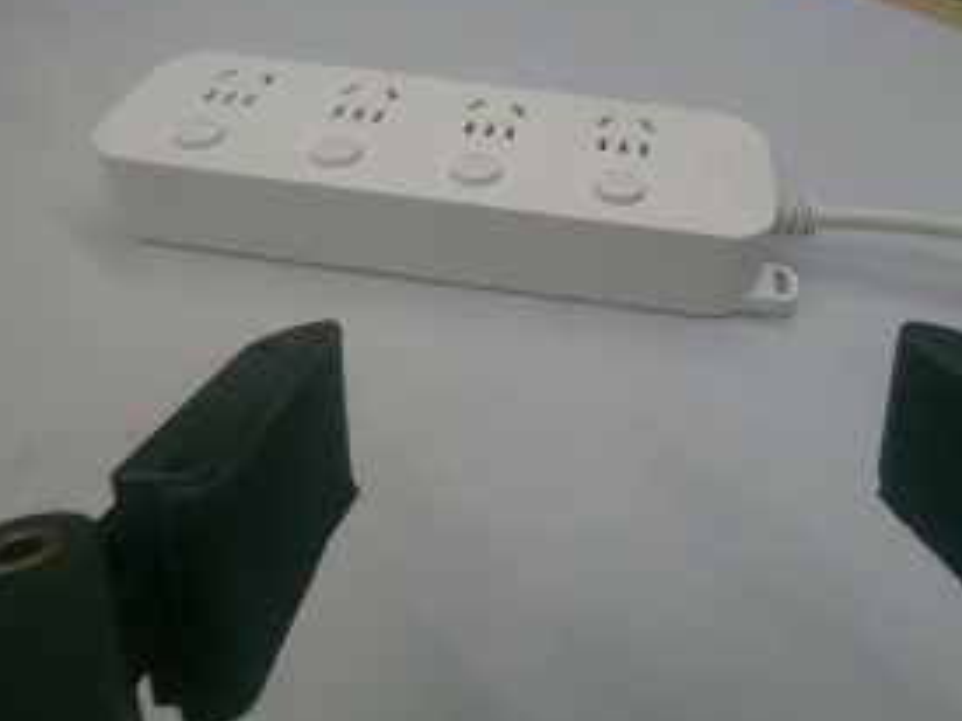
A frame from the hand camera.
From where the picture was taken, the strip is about 0.218 m away.
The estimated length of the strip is 0.198 m.
